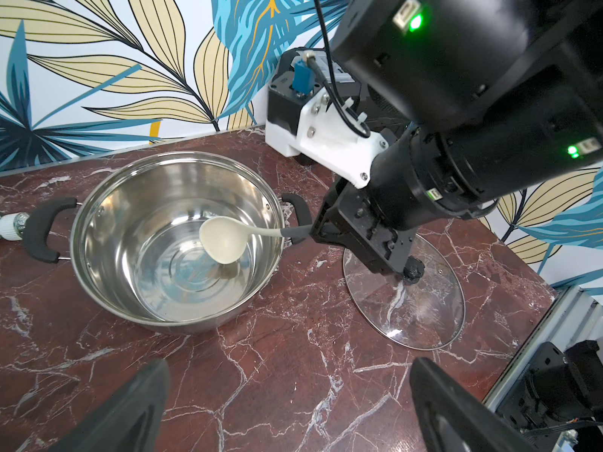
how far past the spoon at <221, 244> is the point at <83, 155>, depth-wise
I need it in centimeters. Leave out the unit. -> 10.8
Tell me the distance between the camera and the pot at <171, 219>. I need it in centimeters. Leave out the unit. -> 42.1
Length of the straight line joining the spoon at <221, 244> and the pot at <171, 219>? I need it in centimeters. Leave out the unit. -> 10.5
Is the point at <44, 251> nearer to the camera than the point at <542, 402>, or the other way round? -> point at <44, 251>
